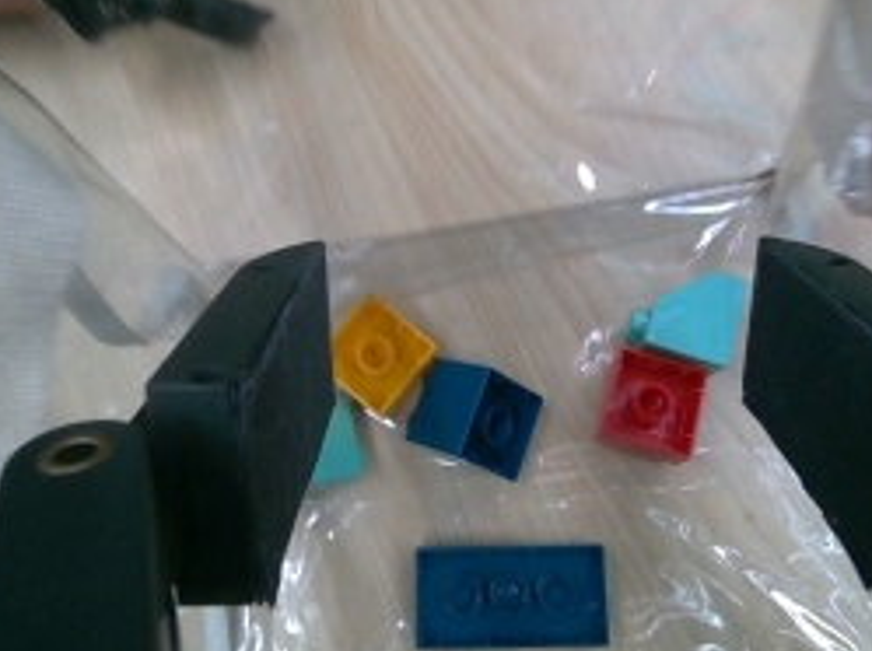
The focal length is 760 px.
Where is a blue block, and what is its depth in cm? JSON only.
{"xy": [506, 596], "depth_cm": 25.6}
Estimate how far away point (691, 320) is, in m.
0.26
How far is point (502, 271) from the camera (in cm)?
29.5
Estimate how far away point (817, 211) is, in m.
0.30
